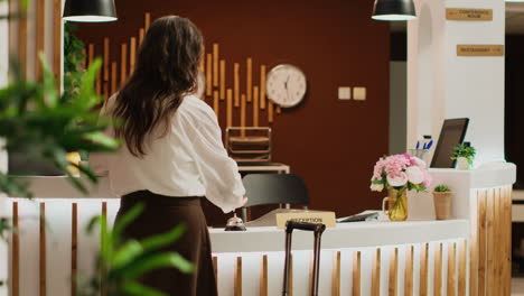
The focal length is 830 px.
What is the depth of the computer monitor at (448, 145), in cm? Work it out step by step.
Edges: (457, 117), (441, 168)
Physical size ≈ 29.0 cm
Size in the image = √((457 − 441)² + (168 − 117)²) = 53 px
Depth = focal length × physical size ÷ size in the image = 830 × 29.0 ÷ 53 = 454.2 cm
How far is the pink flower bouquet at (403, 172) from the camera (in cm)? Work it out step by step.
Edges: (370, 179), (430, 179)
Physical size ≈ 28.5 cm
Size in the image = 430 − 370 = 60 px
Depth = focal length × physical size ÷ size in the image = 830 × 28.5 ÷ 60 = 394.2 cm
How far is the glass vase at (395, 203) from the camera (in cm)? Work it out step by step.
Edges: (395, 188), (395, 221)
Physical size ≈ 15.7 cm
Size in the image = 221 − 188 = 33 px
Depth = focal length × physical size ÷ size in the image = 830 × 15.7 ÷ 33 = 394.9 cm
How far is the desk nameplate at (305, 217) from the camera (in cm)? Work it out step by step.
Edges: (275, 220), (336, 218)
Physical size ≈ 24.6 cm
Size in the image = √((336 − 275)² + (220 − 218)²) = 61 px
Depth = focal length × physical size ÷ size in the image = 830 × 24.6 ÷ 61 = 334.7 cm
